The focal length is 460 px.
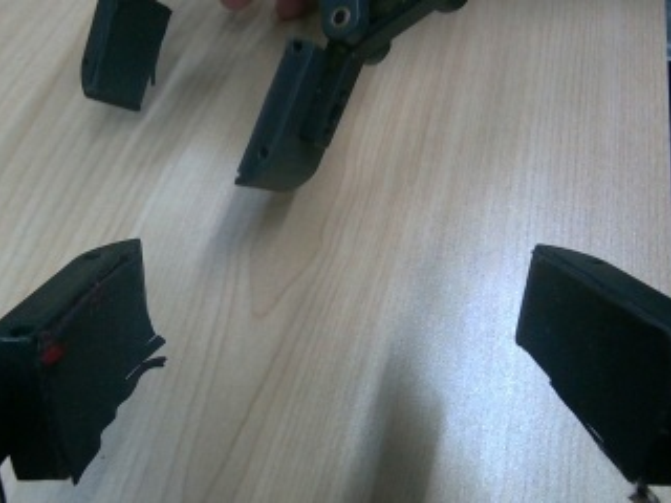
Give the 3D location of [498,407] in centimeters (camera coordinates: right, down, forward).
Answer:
(4.7, 4.6, 13.7)

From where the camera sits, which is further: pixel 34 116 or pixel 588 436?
pixel 34 116

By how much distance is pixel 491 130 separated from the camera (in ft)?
0.602

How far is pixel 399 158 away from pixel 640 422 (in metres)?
0.122

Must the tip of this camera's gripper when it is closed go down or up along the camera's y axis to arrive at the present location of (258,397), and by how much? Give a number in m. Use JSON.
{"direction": "down", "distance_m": 0.036}

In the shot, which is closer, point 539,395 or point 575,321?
point 575,321

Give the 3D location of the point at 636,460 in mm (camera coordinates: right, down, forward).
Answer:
(45, 32, 73)

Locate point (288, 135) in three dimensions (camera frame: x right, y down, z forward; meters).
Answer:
(-0.012, -0.030, 0.117)

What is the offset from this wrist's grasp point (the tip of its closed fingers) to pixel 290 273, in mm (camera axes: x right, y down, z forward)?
(-14, 0, 39)

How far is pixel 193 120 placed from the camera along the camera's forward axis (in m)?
0.180

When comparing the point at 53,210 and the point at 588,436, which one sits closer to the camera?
the point at 588,436

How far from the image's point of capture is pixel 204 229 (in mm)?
159

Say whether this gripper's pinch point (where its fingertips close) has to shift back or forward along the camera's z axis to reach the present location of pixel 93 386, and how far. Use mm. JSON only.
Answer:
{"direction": "back", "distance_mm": 42}

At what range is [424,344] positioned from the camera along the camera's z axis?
0.144 meters

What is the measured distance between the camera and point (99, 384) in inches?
2.91

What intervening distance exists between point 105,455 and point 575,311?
0.125 m

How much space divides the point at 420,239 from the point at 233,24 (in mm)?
134

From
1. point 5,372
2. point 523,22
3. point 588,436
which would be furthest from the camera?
point 523,22

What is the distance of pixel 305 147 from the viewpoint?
0.125 m

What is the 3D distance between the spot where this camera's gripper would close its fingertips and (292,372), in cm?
4.0

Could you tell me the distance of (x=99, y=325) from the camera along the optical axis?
7.4 cm

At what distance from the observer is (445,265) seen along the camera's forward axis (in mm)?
157

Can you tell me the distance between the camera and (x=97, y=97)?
0.155 m

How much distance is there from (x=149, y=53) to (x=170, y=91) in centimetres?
2.3

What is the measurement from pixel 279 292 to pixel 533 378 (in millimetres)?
82

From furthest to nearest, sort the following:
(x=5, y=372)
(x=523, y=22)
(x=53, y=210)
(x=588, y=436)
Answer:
1. (x=523, y=22)
2. (x=53, y=210)
3. (x=588, y=436)
4. (x=5, y=372)

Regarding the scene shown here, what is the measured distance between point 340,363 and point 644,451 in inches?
3.23
